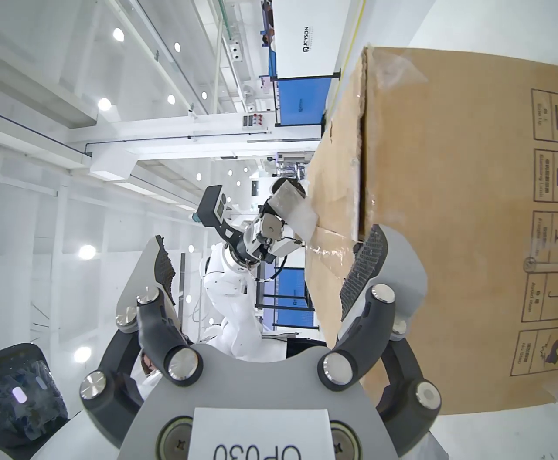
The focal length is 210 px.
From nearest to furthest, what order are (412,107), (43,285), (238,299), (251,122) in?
1. (412,107)
2. (238,299)
3. (43,285)
4. (251,122)

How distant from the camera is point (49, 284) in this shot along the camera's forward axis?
2.756 meters

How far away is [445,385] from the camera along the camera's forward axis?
0.118 m

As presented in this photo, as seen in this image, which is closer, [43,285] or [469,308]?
[469,308]

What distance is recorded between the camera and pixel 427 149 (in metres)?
0.119

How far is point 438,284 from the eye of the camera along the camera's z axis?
0.121 metres

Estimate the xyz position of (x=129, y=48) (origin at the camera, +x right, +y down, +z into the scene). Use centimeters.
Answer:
(-243.2, -309.5, 342.6)

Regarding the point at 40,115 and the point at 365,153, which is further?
the point at 40,115

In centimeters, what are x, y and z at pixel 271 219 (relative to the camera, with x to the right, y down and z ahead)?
(0.3, -0.6, 33.0)

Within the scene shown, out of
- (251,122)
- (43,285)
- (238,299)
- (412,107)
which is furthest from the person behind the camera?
(251,122)

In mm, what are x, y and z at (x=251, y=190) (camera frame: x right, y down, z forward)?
(-523, -994, 6297)

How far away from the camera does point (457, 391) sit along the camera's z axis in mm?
117

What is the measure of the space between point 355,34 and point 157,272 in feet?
11.990

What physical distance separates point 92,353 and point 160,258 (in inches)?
173.20

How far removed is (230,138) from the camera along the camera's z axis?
3859 millimetres

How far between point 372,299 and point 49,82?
446.7 centimetres

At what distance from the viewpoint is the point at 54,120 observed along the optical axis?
317.2cm

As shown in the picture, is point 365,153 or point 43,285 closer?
point 365,153

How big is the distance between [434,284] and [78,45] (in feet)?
15.751

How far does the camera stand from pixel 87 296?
3.156 m

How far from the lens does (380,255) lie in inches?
3.25

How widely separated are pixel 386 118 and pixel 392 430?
0.472ft

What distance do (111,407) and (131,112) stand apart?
16.498 ft
